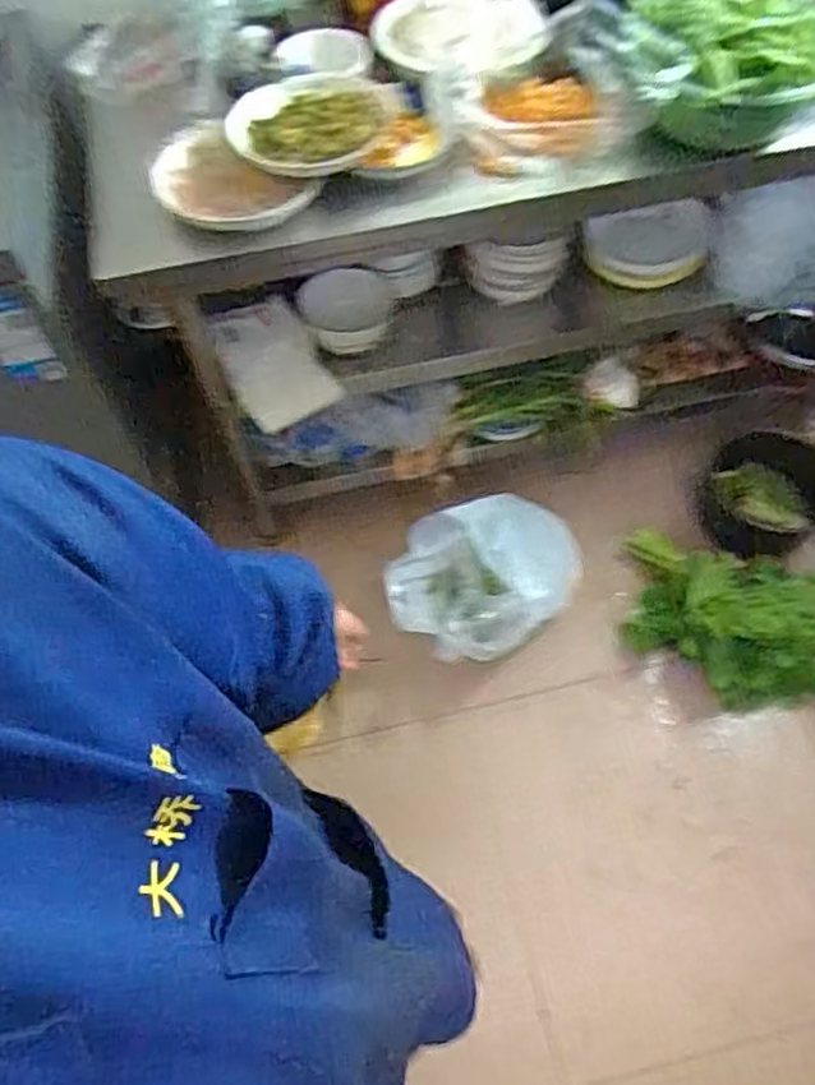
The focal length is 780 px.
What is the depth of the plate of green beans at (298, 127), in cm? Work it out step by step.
Edge pixels: (224, 122), (394, 111)
Actual size ≈ 20.5 cm
Size in pixels = √((394 - 224)² + (122 - 111)²) = 170 px
Depth = focal length · actual size / size in pixels = 780 · 20.5 / 170 = 94.1 cm
